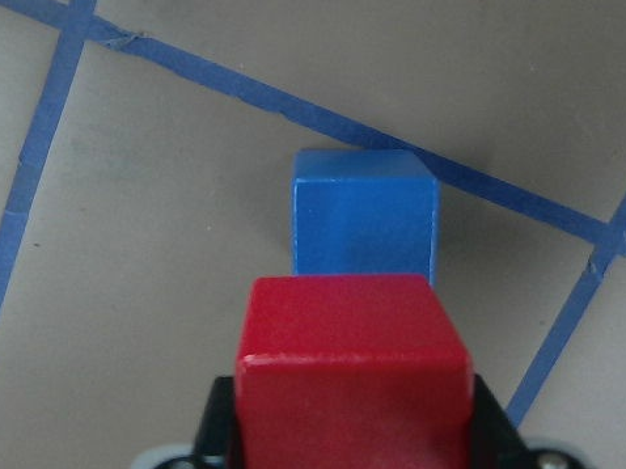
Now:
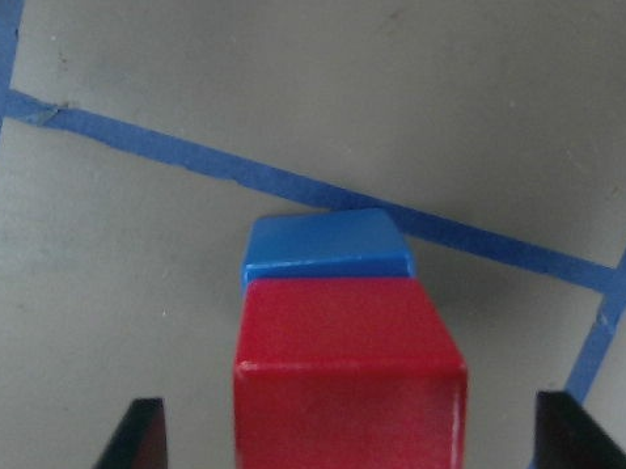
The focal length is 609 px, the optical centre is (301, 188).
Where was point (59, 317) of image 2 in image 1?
[116, 223]
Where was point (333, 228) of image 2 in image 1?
[367, 160]
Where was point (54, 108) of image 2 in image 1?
[131, 35]
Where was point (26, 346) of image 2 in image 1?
[84, 246]
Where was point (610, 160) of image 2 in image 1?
[613, 126]
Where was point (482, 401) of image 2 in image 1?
[479, 331]
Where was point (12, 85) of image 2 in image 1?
[96, 12]
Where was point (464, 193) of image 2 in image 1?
[482, 144]
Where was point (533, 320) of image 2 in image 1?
[531, 263]
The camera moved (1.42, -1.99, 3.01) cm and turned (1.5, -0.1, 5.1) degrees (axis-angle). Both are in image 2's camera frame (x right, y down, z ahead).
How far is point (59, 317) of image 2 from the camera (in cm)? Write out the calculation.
In image 1: (116, 223)
Lens distortion: small
With the camera's turn undone = (116, 223) rotated by (-1.5, 0.1, -5.1) degrees = (121, 255)
Shift in x = 121 − 59 = 62 px
Pixels from centre = 121 − 301 = -180 px
Depth = (focal length × move right − pixels from centre × move ahead) ÷ shift = (609 × 1.42 − (-180) × 3.01) ÷ 62 = (864.78 − (-541.8)) ÷ 62 = 1406.58 ÷ 62 = 22.7 cm
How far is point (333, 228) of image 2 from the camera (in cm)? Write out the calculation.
In image 1: (367, 160)
Lens distortion: small
With the camera's turn undone = (367, 160) rotated by (-1.5, 0.1, -5.1) degrees = (366, 170)
Shift in y = 170 − 228 = -58 px
Pixels from centre = 170 − 188 = -18 px
Depth = (focal length × move down − pixels from centre × move ahead) ÷ shift = (609 × (-1.99) − (-18) × 3.01) ÷ (-58) = (-1211.91 − (-54.18)) ÷ (-58) = -1157.73 ÷ (-58) = 20.0 cm
